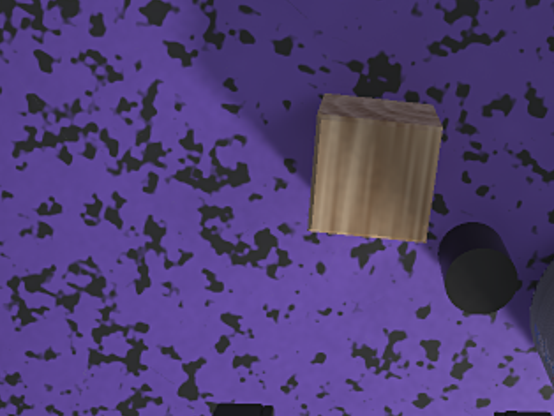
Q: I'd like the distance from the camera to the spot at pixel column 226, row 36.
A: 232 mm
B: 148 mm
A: A
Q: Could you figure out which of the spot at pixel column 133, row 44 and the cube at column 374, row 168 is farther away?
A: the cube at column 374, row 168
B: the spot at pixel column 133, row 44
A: B
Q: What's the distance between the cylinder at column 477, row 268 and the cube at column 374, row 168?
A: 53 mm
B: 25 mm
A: A
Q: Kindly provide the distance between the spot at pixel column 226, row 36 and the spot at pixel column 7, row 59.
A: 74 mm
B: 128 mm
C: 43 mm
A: A
